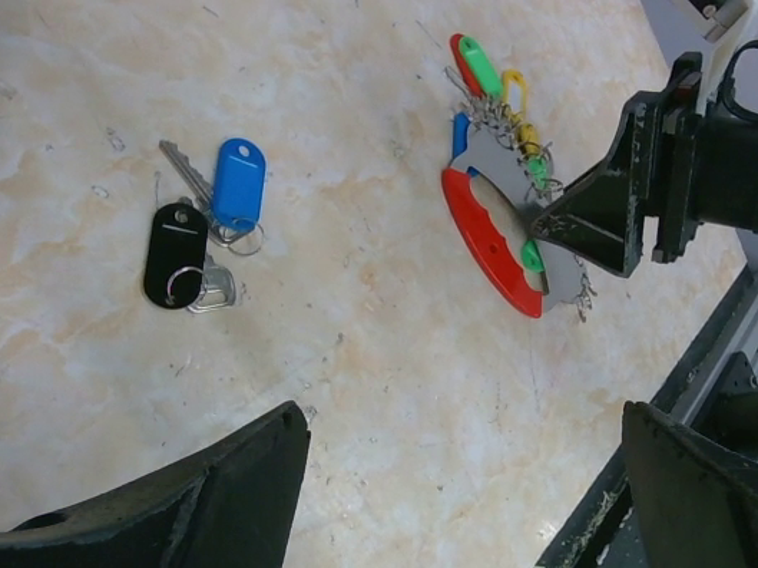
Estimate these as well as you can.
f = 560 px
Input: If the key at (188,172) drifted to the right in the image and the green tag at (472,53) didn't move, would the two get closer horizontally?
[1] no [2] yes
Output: [2] yes
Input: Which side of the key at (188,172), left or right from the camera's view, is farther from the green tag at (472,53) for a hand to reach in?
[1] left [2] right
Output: [1] left
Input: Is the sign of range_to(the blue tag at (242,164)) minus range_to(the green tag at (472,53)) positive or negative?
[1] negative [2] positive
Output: [1] negative
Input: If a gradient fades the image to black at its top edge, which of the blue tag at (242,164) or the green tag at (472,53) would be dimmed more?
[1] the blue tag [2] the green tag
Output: [2] the green tag
